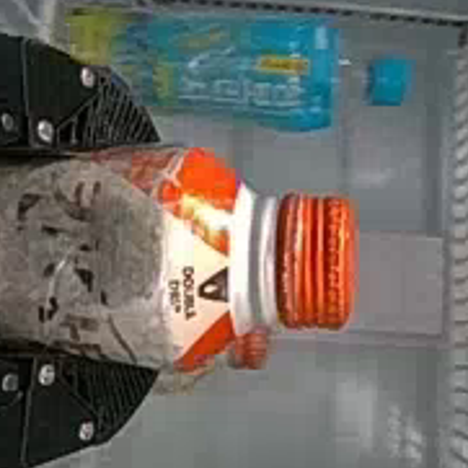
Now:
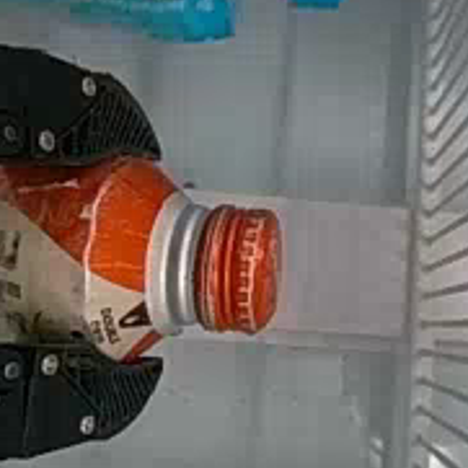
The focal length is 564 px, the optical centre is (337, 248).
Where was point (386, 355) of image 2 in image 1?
[430, 348]
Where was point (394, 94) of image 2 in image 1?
[428, 150]
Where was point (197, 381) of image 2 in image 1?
[287, 371]
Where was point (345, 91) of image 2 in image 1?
[391, 149]
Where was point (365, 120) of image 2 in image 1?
[407, 170]
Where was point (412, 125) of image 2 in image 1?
[443, 173]
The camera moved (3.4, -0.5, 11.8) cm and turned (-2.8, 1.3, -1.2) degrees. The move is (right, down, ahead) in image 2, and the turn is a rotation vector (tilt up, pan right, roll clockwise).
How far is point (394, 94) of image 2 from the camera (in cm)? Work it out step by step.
In image 1: (428, 150)
Lens distortion: small
With the camera's turn undone = (428, 150) rotated by (2.8, -1.3, 1.2) degrees = (418, 124)
Shift in y = 124 − 94 = 30 px
Pixels from centre = 124 − 248 = -124 px
Depth = (focal length × move down − pixels from centre × move ahead) ÷ shift = (564 × (-0.5) − (-124) × 11.8) ÷ 30 = (-282 − (-1463.2)) ÷ 30 = 1181.2 ÷ 30 = 39.4 cm
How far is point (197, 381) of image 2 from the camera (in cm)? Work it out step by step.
In image 1: (287, 371)
Lens distortion: small
With the camera's turn undone = (287, 371) rotated by (2.8, -1.3, 1.2) degrees = (272, 341)
Shift in x = 272 − 197 = 75 px
Pixels from centre = 272 − 337 = -65 px
Depth = (focal length × move right − pixels from centre × move ahead) ÷ shift = (564 × 3.4 − (-65) × 11.8) ÷ 75 = (1917.6 − (-767)) ÷ 75 = 2684.6 ÷ 75 = 35.8 cm
